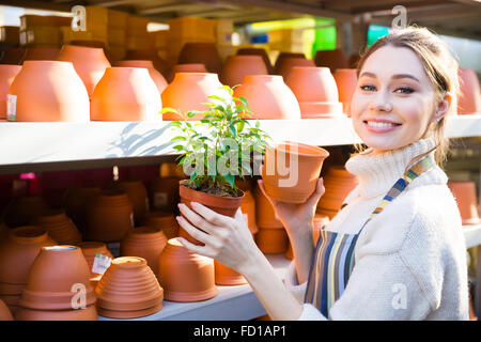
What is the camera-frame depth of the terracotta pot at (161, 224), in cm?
174.2
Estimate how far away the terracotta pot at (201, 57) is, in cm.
184.6
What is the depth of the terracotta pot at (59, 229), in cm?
159.3
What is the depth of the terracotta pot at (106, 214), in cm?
175.0
